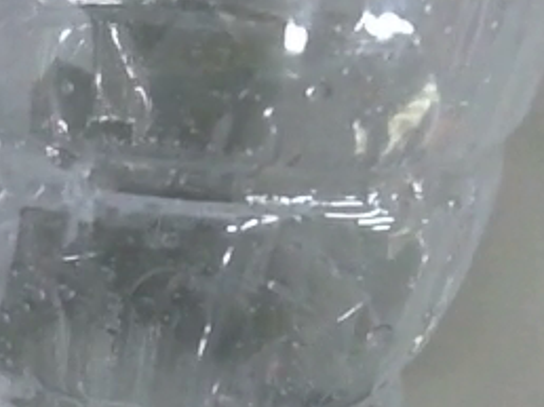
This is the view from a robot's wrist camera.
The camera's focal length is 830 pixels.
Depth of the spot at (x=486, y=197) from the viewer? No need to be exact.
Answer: About 14 centimeters.
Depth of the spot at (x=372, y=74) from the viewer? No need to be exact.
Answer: About 11 centimeters.
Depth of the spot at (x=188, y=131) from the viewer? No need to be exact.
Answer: About 9 centimeters.
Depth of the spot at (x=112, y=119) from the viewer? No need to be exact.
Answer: About 9 centimeters.
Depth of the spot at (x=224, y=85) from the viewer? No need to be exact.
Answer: About 10 centimeters.
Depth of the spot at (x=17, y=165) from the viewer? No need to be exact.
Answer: About 9 centimeters.
